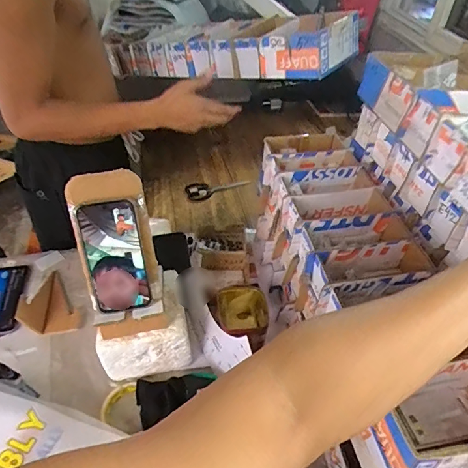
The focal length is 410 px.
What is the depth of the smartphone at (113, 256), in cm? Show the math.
Edges: (101, 202), (121, 311)
Actual span parallel to the image plane ≈ 15.4 cm
Apparent span = sqrt((121 - 101)^2 + (311 - 202)^2) = 111 px
Depth = focal length * actual span / apparent span = 410 * 15.4 / 111 = 56.9 cm
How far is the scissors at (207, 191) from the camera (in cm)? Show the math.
Edges: (185, 186), (249, 183)
Actual span parallel to the image plane ≈ 17.7 cm
Apparent span = sqrt((249 - 185)^2 + (186 - 183)^2) = 64 px
Depth = focal length * actual span / apparent span = 410 * 17.7 / 64 = 113.4 cm
